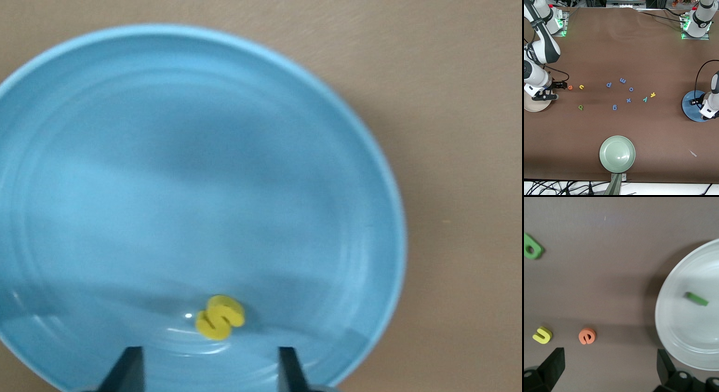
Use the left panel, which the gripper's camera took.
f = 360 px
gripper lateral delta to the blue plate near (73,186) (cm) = left 6.3
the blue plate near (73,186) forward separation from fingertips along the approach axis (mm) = 7
